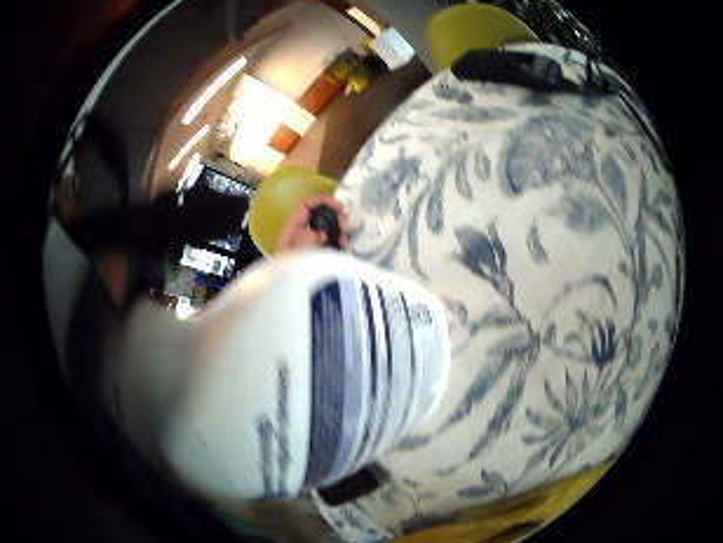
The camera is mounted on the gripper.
Operator: At what distance from the camera does the point at (451, 200) appear? Reply in plain English.
Robot: Approximately 91 mm.
Operator: Which one is closer up, the point at (468, 168) or the point at (395, 168)? Reply in plain English.
Robot: The point at (468, 168) is in front.
Operator: In this photo, does the point at (463, 130) lie less than 50 mm from the point the shot was taken from? (yes/no)
Robot: no
Operator: If I'm looking through this camera, how far away is the point at (440, 144)? Reply in plain English.
Robot: Close to 99 mm.
Operator: I'm wondering how far the point at (463, 130) is from the point at (451, 200). Reply in plain English.
Robot: Roughly 59 mm.
